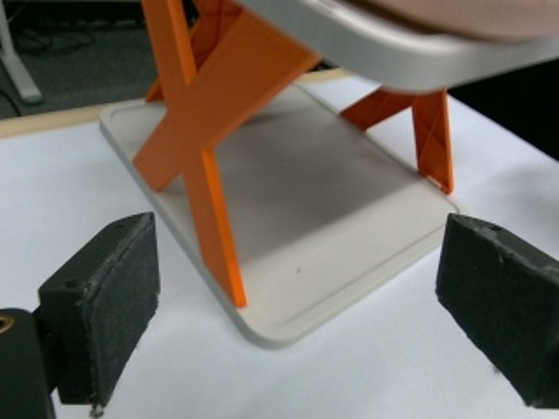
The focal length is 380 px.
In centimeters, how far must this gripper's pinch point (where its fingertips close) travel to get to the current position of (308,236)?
16.7

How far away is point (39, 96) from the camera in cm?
142.1

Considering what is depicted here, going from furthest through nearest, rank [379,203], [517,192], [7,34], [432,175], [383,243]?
[7,34]
[517,192]
[432,175]
[379,203]
[383,243]

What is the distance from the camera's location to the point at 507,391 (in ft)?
0.773

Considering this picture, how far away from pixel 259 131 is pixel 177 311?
200 millimetres

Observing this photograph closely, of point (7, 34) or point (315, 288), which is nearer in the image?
point (315, 288)

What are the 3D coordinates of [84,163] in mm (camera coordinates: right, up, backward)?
(-153, 36, -291)

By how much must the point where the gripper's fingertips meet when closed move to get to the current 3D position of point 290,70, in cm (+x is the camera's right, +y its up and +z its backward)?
(-0.1, 5.6, -2.0)

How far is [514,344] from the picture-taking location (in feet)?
0.250

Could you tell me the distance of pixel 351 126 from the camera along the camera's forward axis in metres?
0.410

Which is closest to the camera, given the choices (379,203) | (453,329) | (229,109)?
(229,109)

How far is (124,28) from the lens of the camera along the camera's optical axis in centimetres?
209.7

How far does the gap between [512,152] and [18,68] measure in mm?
1780

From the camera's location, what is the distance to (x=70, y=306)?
62 mm

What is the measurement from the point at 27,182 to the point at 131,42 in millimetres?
2025

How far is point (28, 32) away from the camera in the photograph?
1812 millimetres

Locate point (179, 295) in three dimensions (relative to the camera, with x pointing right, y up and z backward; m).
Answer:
(-0.061, -0.053, -0.228)

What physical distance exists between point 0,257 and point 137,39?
2147 millimetres

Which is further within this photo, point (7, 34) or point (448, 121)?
point (7, 34)

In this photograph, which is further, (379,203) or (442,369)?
(379,203)

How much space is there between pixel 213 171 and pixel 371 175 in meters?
0.196

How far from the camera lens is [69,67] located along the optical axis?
65.79 inches

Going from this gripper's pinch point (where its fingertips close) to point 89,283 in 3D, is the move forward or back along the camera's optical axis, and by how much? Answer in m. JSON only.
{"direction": "back", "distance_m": 0.049}

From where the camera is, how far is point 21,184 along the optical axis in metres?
0.261

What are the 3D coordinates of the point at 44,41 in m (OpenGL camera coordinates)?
(-1.139, 0.818, -1.785)

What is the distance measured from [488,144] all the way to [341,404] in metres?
0.406

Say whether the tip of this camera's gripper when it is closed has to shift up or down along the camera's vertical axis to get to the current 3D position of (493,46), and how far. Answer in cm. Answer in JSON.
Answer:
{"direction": "up", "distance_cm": 6.0}
